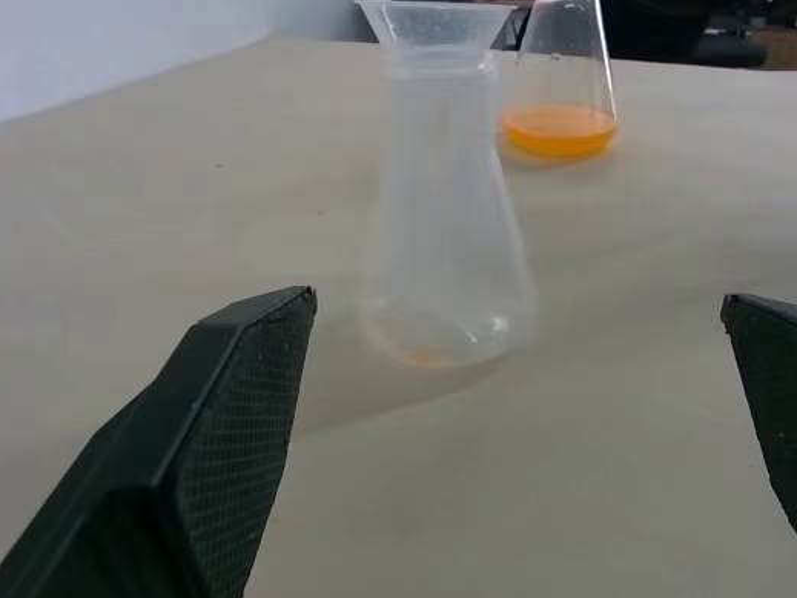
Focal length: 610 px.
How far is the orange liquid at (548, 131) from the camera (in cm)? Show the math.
Physical size ≈ 8.9 cm
Edges: (504, 131), (615, 131)
Size in pixels = 615 - 504 = 111 px
Distance from the camera = focal length × physical size / size in pixels = 610 × 8.9 / 111 = 48.9 cm
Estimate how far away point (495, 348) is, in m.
0.278
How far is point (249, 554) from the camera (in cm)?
7.3
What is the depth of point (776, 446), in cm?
8.5
